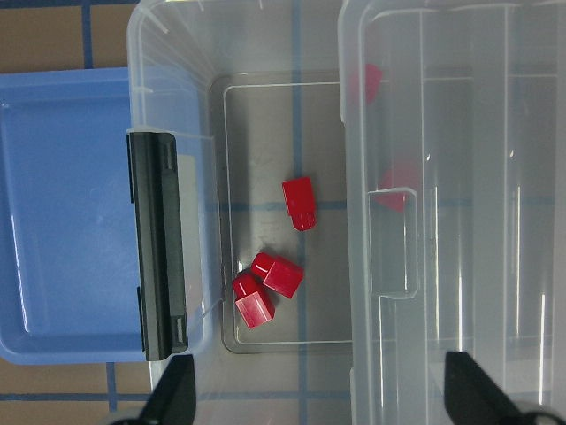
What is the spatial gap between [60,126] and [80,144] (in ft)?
0.10

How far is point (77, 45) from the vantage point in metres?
0.47

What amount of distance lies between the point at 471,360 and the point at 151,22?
0.989ft

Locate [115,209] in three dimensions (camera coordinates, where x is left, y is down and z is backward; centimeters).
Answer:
(20.1, -0.6, -48.4)

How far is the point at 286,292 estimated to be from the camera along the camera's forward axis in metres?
0.45

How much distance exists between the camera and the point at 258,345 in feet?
1.63

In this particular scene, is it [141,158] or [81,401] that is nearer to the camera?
[141,158]

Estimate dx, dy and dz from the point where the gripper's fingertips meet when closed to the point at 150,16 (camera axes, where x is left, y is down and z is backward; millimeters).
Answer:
(111, -202, -140)

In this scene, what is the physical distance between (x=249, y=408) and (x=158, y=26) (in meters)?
0.43

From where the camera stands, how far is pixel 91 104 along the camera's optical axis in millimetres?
472

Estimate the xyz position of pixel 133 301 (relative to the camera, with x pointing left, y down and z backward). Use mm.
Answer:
(184, 105, -496)

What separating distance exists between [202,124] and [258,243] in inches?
5.91

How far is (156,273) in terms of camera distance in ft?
1.03

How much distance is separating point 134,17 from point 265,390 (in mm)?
421

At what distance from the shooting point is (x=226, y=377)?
501mm

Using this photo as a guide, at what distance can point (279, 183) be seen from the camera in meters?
0.48

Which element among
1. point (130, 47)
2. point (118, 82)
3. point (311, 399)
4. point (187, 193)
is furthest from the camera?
point (311, 399)

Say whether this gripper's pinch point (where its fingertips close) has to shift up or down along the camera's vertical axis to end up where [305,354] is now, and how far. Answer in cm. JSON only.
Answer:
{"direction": "down", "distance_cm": 11.2}

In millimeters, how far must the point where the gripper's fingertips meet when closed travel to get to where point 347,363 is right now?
363

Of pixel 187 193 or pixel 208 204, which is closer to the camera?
pixel 187 193

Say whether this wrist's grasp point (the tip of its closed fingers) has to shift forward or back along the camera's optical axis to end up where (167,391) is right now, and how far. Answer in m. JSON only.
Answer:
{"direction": "back", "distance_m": 0.041}

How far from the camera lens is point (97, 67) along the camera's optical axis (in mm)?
469

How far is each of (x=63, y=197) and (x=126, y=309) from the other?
153 mm

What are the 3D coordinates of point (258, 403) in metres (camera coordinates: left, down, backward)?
(0.033, 0.232, -0.505)

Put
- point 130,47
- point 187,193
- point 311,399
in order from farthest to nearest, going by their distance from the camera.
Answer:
point 311,399 > point 187,193 > point 130,47

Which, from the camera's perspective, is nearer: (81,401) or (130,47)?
(130,47)

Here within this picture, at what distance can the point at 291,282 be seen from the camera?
1.479ft
